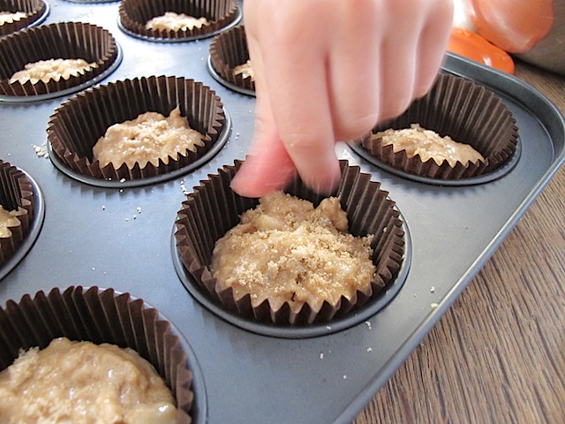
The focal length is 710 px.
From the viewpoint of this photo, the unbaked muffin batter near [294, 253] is 212 mm away.
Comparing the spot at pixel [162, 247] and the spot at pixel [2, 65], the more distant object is the spot at pixel [2, 65].
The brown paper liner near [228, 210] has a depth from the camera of 232 mm.
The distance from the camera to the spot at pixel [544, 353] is 206 mm.
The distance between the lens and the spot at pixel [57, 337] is 200 mm.
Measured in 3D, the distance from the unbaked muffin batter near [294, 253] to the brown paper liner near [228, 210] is 32 mm.
